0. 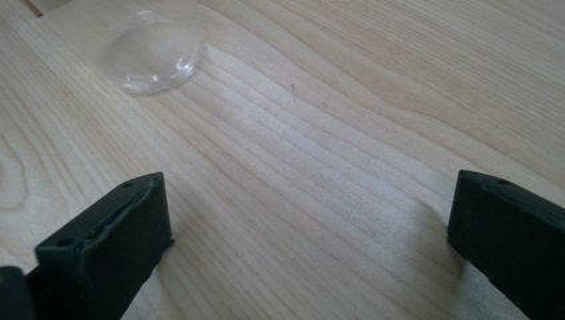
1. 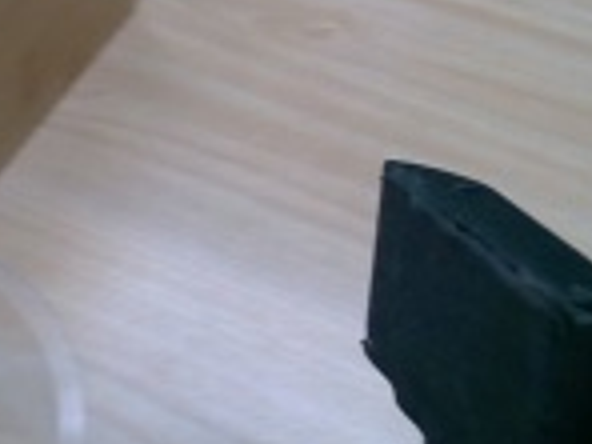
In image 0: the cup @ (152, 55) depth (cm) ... 13.3
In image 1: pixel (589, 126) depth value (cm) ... 31.7
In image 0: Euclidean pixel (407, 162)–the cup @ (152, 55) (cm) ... 11.9
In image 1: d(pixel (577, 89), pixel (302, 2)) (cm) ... 10.0
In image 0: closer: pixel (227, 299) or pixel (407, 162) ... pixel (227, 299)
